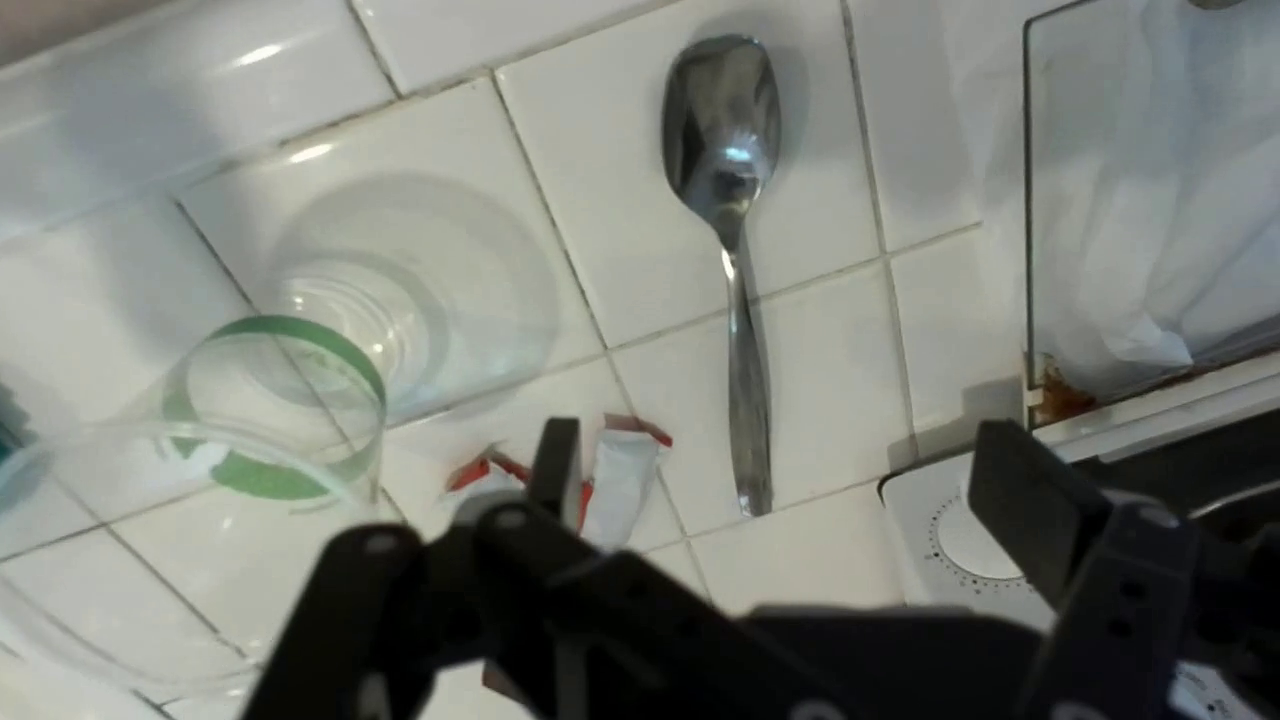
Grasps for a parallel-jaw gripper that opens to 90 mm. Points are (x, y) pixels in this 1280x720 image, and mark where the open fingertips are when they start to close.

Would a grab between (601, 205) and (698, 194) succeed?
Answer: No

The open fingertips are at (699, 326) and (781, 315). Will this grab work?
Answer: Yes

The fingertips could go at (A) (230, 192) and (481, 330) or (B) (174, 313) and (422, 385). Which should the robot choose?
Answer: B

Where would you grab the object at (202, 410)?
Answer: [[163, 319], [420, 430]]

